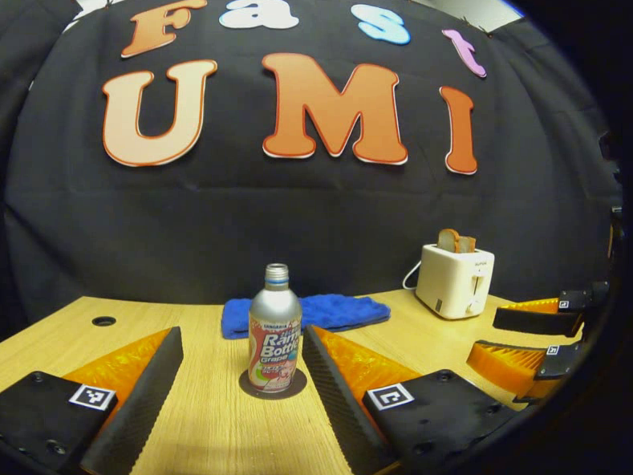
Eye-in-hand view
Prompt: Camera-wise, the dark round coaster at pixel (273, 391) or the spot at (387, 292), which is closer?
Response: The dark round coaster at pixel (273, 391) is nearer the lens.

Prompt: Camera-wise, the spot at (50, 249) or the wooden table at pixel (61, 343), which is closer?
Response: The wooden table at pixel (61, 343) is nearer the lens.

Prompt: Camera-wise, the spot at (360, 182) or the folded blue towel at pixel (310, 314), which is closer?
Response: The folded blue towel at pixel (310, 314) is nearer the lens.

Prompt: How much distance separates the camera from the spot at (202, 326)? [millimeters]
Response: It's 414 mm away.

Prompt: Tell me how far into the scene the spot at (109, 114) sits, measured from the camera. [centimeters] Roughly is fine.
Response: Roughly 37 cm.

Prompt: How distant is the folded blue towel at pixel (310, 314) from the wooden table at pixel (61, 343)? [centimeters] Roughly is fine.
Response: Around 44 cm.

